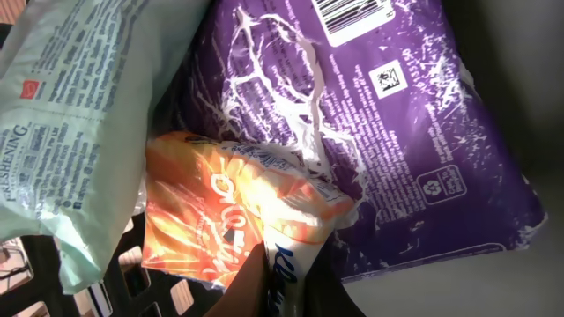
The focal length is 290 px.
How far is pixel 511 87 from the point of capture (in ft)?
0.38

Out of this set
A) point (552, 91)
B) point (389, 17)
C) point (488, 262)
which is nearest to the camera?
point (389, 17)

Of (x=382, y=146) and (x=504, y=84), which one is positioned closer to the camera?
(x=382, y=146)

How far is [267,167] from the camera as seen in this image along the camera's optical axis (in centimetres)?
8.2

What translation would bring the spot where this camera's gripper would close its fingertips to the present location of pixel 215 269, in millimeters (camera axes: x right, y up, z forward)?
(-23, -5, 3)

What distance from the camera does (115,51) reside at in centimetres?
8.0

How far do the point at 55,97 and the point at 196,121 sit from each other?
1.58 inches

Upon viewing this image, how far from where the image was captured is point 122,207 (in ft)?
0.27

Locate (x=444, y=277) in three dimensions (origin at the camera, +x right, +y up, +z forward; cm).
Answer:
(8.1, -6.0, 14.3)

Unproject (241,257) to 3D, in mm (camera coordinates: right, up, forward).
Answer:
(-14, -32, 92)

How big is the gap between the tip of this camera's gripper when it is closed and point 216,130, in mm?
49

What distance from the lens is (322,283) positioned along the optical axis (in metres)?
0.07

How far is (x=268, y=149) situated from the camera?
0.296 feet

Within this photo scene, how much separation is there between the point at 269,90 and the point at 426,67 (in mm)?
44

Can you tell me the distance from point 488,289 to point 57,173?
18.0 centimetres

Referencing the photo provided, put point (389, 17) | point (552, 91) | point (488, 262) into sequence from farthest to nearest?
point (488, 262), point (552, 91), point (389, 17)

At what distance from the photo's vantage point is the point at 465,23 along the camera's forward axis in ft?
0.38

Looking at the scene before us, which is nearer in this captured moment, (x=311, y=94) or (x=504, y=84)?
(x=311, y=94)

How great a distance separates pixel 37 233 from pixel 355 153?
0.09 metres

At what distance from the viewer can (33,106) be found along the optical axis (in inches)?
3.05

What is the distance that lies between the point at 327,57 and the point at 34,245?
0.454 feet

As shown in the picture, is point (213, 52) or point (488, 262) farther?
point (488, 262)

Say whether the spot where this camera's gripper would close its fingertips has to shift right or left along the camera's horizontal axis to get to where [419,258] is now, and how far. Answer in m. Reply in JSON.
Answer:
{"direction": "right", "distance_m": 0.044}

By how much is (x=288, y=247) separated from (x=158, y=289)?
13.0cm

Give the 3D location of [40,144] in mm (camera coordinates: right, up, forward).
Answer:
(-65, 4, 75)

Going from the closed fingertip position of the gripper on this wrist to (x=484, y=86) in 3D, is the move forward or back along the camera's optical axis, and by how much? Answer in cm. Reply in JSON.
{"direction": "forward", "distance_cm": 2.3}

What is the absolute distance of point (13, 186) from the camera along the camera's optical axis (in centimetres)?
7.4
